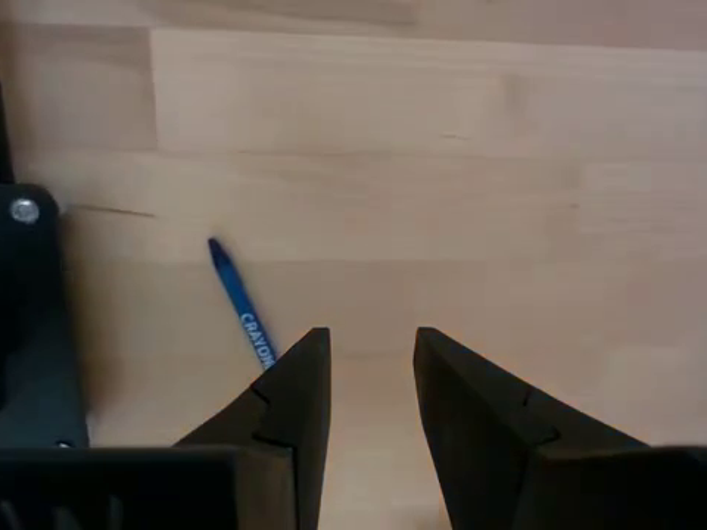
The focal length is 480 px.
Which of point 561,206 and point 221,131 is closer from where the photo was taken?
point 221,131

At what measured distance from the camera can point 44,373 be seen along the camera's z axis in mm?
188

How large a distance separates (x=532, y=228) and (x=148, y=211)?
17.3cm

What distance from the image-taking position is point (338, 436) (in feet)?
0.800

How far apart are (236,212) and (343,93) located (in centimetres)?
6.8

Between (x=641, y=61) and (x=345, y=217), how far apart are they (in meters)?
0.143

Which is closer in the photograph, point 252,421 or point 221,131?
point 252,421

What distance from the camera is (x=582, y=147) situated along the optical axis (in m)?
0.218

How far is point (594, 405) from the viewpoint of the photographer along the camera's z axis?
0.848ft

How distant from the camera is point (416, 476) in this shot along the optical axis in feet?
0.843

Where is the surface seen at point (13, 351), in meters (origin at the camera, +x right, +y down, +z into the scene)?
(-0.136, 0.035, 0.182)

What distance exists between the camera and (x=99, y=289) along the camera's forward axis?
207mm

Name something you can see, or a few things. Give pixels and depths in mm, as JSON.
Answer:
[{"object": "blue crayon", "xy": [243, 318], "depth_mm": 214}]

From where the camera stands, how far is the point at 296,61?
0.629ft

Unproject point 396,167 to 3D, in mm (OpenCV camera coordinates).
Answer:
(18, -43, 209)

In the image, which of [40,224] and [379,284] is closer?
[40,224]

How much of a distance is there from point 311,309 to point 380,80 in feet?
0.345

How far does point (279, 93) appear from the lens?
0.194m
